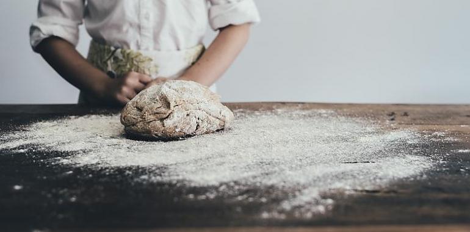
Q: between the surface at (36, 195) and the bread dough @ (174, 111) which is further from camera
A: Of the surface at (36, 195) and the bread dough @ (174, 111), the one sitting further away is the bread dough @ (174, 111).
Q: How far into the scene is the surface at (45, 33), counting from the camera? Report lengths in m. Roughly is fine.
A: The camera is separated from the surface at (45, 33) by 2.12 metres.
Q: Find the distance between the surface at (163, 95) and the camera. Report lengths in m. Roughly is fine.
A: Measured from the camera, the surface at (163, 95) is 1.69 metres away.
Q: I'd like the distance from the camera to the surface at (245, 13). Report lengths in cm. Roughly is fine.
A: From where the picture was taken, the surface at (245, 13) is about 218 centimetres away.
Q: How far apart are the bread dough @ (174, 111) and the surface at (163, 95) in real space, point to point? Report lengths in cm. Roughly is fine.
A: The vector from the bread dough @ (174, 111) to the surface at (163, 95) has a length of 5 centimetres.
